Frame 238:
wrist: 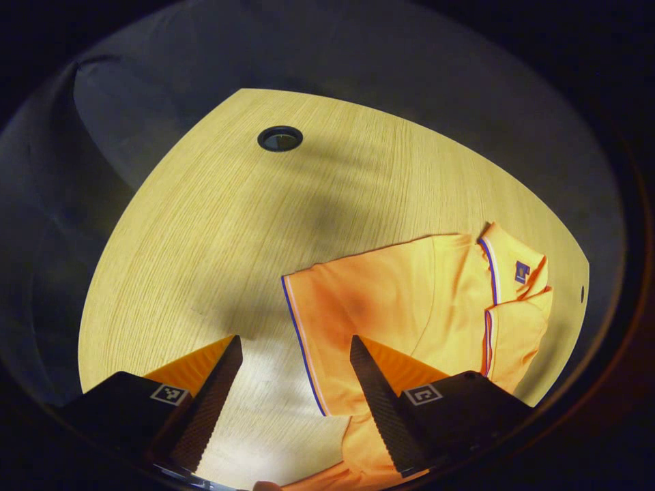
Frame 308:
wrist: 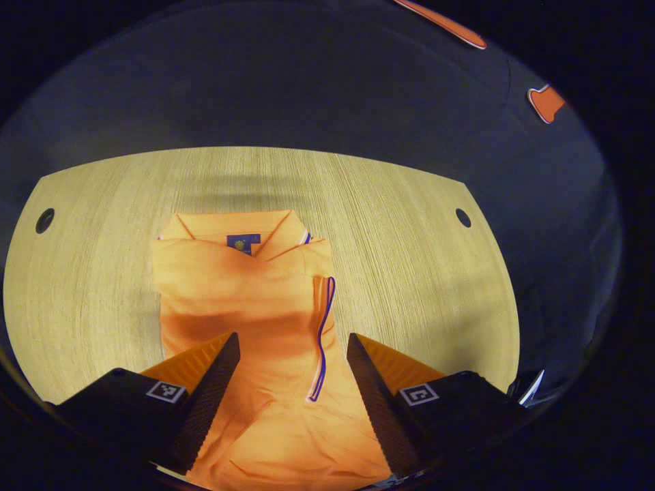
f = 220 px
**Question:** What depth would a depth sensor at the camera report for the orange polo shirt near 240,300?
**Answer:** Depth: 20.9 centimeters.

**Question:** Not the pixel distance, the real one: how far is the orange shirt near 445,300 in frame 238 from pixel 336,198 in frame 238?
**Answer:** It's about 16.6 centimeters.

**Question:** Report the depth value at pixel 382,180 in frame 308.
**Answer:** Looks like 39.3 centimeters.

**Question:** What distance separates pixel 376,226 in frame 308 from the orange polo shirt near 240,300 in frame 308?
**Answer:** That's roughly 22.7 centimeters.

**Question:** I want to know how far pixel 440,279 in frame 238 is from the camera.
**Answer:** Its depth is about 20.7 centimeters.

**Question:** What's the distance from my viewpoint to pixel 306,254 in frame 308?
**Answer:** The camera is 25.8 centimeters from pixel 306,254 in frame 308.

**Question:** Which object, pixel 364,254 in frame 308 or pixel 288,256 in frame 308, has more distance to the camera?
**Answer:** It's pixel 364,254 in frame 308.

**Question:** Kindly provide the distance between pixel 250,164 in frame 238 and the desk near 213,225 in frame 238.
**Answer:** Close to 9.4 centimeters.

